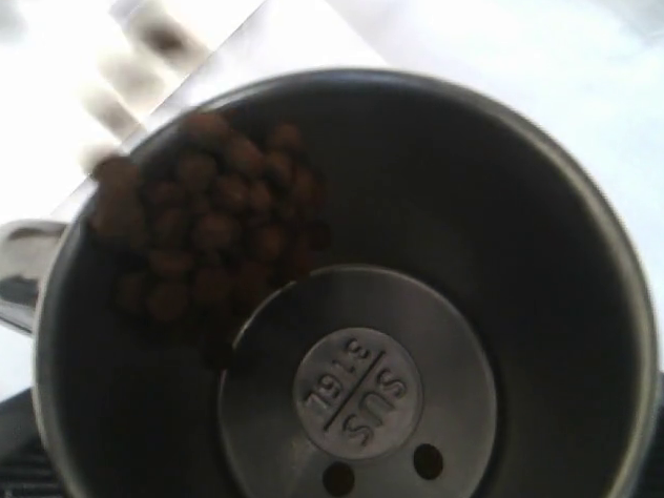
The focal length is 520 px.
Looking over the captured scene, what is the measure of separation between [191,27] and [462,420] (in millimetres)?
551

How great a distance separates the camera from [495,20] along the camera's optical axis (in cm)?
57.8

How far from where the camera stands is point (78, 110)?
0.49 meters

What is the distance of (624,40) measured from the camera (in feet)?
1.86

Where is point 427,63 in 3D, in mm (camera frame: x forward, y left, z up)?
(580, -107, 209)

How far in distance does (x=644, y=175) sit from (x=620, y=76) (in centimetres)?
11.2

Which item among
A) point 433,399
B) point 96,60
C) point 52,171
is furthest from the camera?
point 52,171

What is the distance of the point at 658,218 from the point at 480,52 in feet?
0.85

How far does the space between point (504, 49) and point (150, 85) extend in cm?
39.2

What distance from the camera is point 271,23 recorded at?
592 millimetres

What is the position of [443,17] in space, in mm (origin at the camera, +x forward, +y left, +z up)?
(582, -127, 263)

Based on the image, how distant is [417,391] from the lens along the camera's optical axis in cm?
8.0

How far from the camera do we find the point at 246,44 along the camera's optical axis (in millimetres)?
592

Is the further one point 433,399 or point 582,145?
point 582,145

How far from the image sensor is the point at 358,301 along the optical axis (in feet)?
0.34

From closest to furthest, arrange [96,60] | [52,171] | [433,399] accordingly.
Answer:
[433,399]
[96,60]
[52,171]

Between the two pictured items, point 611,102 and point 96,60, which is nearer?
point 96,60

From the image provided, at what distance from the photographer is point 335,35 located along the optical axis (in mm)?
587

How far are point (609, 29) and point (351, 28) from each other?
28.5 cm

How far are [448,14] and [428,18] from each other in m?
0.02

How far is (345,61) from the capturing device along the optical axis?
585 mm

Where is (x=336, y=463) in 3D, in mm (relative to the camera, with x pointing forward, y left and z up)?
(93, -1, -38)
